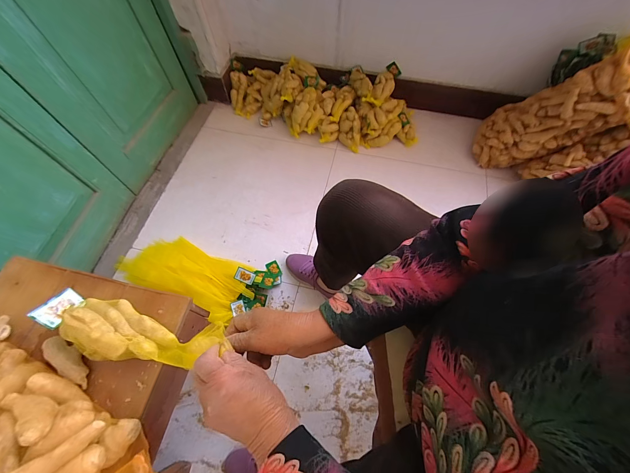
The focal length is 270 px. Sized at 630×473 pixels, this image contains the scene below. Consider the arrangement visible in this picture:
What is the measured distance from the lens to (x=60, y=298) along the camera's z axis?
1.334ft

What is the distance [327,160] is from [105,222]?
0.832 m

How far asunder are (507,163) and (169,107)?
1.332 metres

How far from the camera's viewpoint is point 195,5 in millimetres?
950

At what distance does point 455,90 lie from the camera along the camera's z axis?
44.41 inches

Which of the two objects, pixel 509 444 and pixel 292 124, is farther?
pixel 292 124

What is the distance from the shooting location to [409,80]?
3.732 ft

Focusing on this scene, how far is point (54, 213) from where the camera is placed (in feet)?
2.480

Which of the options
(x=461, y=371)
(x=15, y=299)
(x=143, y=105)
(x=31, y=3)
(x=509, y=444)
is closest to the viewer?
(x=509, y=444)

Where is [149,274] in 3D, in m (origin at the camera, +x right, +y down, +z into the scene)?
(-0.479, 0.110, 0.785)

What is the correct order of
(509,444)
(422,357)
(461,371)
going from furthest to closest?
(422,357)
(461,371)
(509,444)

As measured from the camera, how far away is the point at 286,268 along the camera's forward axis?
89.9 cm

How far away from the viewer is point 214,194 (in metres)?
1.050

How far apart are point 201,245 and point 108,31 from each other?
2.256 ft

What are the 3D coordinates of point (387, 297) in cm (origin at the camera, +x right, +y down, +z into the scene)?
(8.3, 7.0, 31.1)

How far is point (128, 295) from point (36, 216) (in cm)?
51.4

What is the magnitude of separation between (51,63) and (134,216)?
482 mm

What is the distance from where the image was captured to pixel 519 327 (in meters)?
0.213

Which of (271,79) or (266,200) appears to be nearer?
(266,200)

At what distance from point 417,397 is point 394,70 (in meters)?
1.169

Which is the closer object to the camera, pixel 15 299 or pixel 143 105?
pixel 15 299

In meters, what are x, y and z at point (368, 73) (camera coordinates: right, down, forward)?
(0.222, -0.679, 1.127)

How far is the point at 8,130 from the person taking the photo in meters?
0.632
